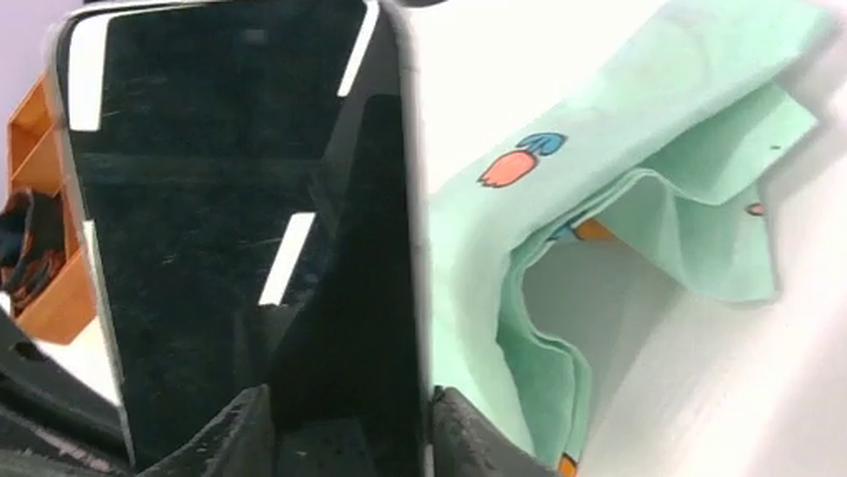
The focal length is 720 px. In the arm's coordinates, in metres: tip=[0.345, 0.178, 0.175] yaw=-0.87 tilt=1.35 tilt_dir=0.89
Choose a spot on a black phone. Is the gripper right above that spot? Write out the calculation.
Black phone: at (236, 135)
Going straight down, the gripper lands at: (350, 400)
Error right in the image ≈ 0.006 m (measured in the arm's xy plane; from this camera angle, the point appears left of the landing spot)
Error up in the image ≈ 0.041 m
Image right, in the arm's axes = (cos(yaw), sin(yaw)) = (cos(-0.87), sin(-0.87)) = (0.645, -0.764)
Image up, in the arm's axes = (-sin(yaw), cos(yaw)) = (0.764, 0.645)
Move = error right · image right + error up · image up = 0.006 · (0.645, -0.764) + 0.041 · (0.764, 0.645) = (0.035, 0.022) m
Target = tip + move = (0.345, 0.178) + (0.035, 0.022) = (0.380, 0.200) m
Distance to move = √(0.035² + 0.022²) = 0.041 m
Lined up (within 0.02 m)? 0.041 ≥ 0.02, so no
